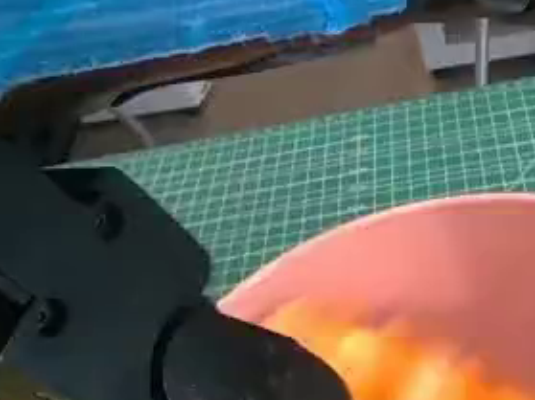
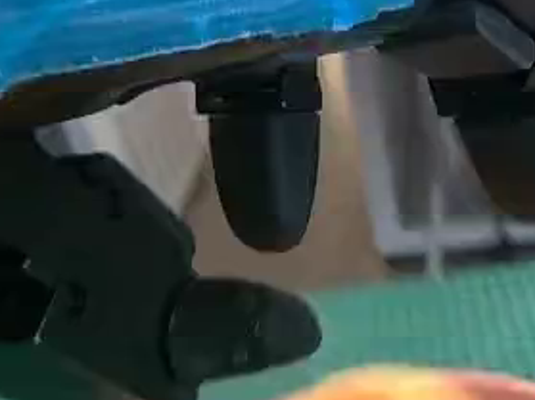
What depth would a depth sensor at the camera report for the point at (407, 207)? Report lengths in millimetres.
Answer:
Estimated at 1609 millimeters.
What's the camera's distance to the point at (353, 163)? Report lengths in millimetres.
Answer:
Its depth is about 2145 millimeters.
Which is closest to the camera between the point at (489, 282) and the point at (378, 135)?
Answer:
The point at (489, 282) is in front.
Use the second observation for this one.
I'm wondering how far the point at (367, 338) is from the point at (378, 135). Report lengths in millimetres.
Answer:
Estimated: 1121 millimeters.
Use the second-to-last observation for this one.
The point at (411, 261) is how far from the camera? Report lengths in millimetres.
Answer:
Around 254 millimeters.
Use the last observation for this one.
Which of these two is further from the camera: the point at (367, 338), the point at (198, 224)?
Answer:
The point at (198, 224) is further away.
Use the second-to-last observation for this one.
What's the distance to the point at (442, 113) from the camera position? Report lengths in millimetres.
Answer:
424 millimeters, roughly.
